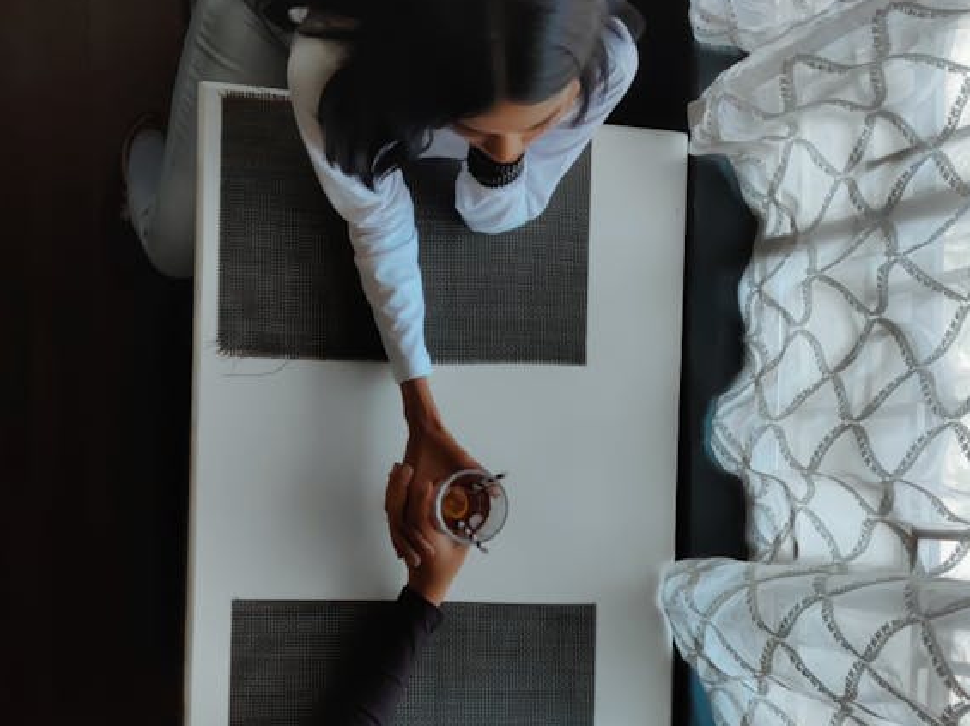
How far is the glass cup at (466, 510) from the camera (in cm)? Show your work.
Edge pixels: (480, 470), (480, 551)
True size ≈ 8.8 cm
Apparent size = 551 − 470 = 81 px
Focal length ≈ 1150 px
Distance from the camera = focal length × true size / apparent size = 1150 × 8.8 / 81 = 124.9 cm
